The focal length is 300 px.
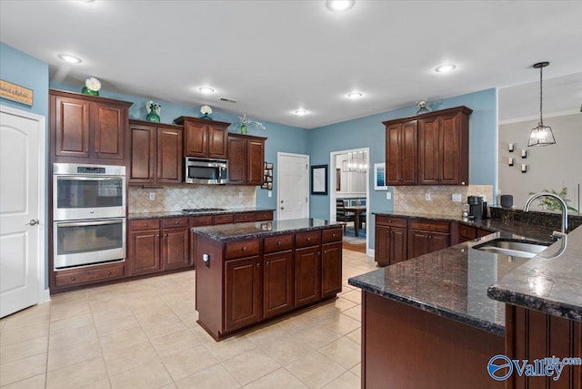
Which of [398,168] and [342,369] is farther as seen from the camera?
[398,168]

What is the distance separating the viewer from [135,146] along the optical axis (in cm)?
425

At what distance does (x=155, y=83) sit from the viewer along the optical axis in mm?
3953

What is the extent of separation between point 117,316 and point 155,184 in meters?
2.09

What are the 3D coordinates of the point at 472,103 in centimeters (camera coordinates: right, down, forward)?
(262, -131, 427)

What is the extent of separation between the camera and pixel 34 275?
3209 mm

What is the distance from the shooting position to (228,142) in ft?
17.1

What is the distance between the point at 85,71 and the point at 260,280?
3275 mm

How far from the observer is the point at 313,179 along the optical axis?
6887 mm

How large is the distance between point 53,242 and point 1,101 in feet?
5.17

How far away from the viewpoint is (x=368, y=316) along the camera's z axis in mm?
1353

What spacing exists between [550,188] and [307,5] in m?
6.34

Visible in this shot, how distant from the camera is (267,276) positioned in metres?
2.72

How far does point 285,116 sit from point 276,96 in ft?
4.11

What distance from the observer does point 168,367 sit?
2152mm

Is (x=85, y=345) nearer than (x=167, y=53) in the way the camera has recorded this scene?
Yes

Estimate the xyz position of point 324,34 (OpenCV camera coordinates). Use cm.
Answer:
(30, -145, 269)

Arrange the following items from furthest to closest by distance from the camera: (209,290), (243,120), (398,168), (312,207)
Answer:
(312,207), (243,120), (398,168), (209,290)

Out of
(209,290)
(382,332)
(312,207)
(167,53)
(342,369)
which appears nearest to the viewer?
(382,332)

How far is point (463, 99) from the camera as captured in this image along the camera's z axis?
14.3 feet

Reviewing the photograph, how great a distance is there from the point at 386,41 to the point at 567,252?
7.99ft

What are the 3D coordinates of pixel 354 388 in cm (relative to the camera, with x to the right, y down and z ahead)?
(41, 125, 192)

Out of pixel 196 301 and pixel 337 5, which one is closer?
pixel 337 5
